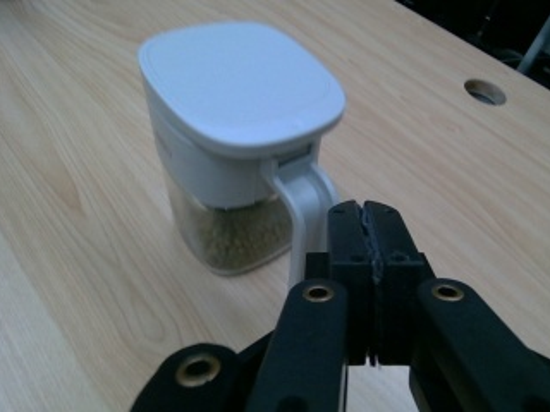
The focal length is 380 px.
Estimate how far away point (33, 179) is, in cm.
24.0
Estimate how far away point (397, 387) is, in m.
0.205
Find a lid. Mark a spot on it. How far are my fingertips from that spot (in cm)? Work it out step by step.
Where the fingertips would meet: pixel (359, 227), depth ≈ 11.2 cm
Lid: pixel (244, 90), depth ≈ 15.0 cm
Ahead = object depth - fingertip depth = 15.0 - 11.2 = 3.8 cm
Right of the fingertips ≈ -4.3 cm
Down from the fingertips ≈ -5.3 cm
Distance = √(ahead² + right² + down²) = √(3.8² + (-4.3)² + (-5.3)²) = 7.8 cm
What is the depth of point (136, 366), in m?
0.186
